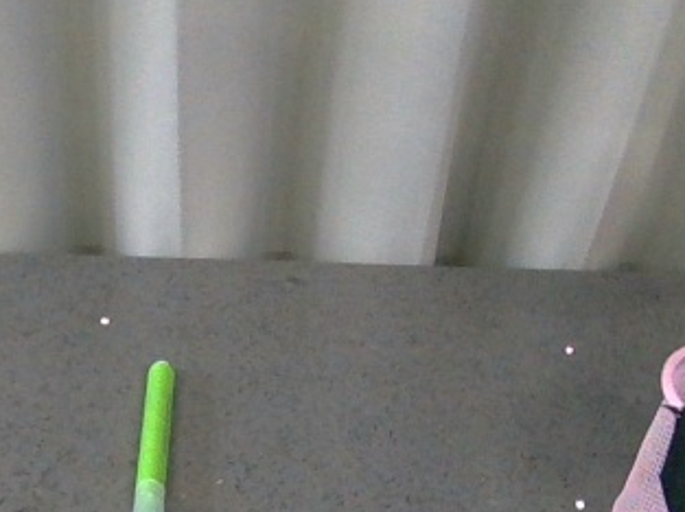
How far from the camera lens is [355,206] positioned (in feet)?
2.149

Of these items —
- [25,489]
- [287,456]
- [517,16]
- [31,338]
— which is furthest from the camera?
[517,16]

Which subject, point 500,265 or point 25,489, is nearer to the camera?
point 25,489

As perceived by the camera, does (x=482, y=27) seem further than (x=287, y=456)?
Yes

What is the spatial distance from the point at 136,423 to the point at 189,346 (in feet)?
0.258

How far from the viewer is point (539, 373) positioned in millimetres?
581

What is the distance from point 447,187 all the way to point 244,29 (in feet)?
0.629

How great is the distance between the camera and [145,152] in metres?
0.604

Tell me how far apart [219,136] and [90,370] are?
0.187 m

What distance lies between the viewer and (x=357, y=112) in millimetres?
615

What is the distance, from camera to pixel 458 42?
577 mm

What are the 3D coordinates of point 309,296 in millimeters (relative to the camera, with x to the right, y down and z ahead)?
(-25, 29, 626)

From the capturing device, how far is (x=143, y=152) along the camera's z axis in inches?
23.83

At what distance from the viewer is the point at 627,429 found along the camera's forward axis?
1.785 feet

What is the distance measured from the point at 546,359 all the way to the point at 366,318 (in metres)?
0.120

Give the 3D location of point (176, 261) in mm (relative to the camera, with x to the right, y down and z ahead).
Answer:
(-125, 4, 647)

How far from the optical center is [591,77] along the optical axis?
60.9 centimetres

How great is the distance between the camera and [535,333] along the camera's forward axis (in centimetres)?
61.8

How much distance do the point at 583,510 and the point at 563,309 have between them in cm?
19.5

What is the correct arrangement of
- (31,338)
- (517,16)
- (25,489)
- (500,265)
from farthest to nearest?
(500,265) → (517,16) → (31,338) → (25,489)

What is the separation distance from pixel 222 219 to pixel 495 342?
0.213 m

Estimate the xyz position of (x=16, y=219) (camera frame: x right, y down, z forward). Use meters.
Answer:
(-0.245, -0.027, 0.632)

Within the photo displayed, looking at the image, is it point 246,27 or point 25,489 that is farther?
point 246,27
